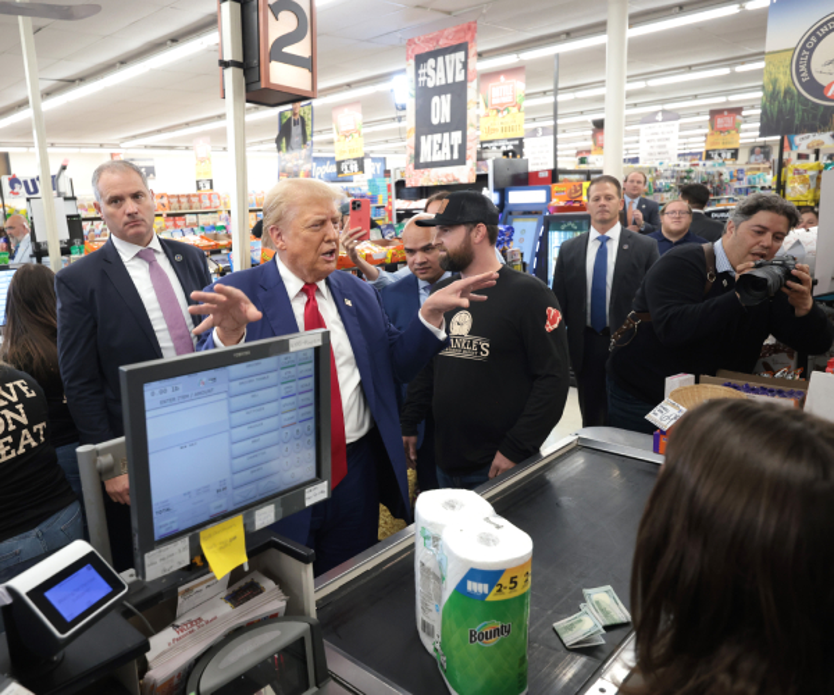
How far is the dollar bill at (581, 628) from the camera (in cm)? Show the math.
Endpoints: (561, 641), (599, 624)
Real size ≈ 8.0 cm
Size in pixels = sqrt((599 - 561)^2 + (641 - 624)^2) = 42 px
Focal length ≈ 600 px
Depth = focal length * real size / size in pixels = 600 * 8.0 / 42 = 114.3 cm
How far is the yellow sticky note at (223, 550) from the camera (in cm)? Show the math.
Endpoints: (209, 527), (229, 572)
Real size ≈ 7.9 cm
Size in pixels = sqrt((229 - 209)^2 + (572 - 527)^2) = 49 px
Depth = focal length * real size / size in pixels = 600 * 7.9 / 49 = 96.7 cm
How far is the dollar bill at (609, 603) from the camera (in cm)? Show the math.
Endpoints: (583, 589), (630, 621)
Real size ≈ 11.7 cm
Size in pixels = sqrt((630 - 583)^2 + (621 - 589)^2) = 57 px
Depth = focal length * real size / size in pixels = 600 * 11.7 / 57 = 123.2 cm
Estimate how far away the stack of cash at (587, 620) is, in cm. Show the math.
Endpoints: (562, 642), (618, 596)
Real size ≈ 14.3 cm
Size in pixels = sqrt((618 - 562)^2 + (642 - 596)^2) = 72 px
Depth = focal length * real size / size in pixels = 600 * 14.3 / 72 = 119.2 cm
